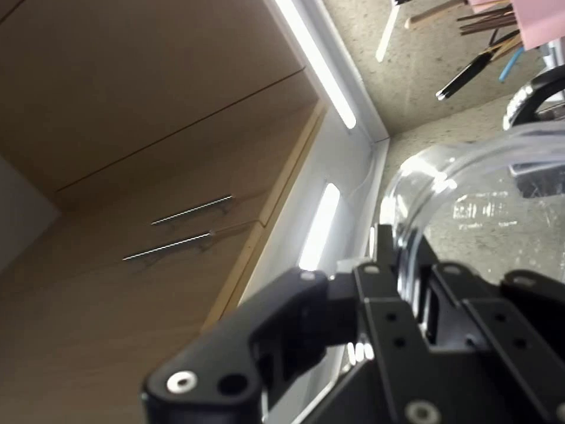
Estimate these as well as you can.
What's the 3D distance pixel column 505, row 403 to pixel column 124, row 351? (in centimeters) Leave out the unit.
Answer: 56.6
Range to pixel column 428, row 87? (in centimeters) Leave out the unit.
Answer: 113.0
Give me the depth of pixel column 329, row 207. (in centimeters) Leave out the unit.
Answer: 91.5
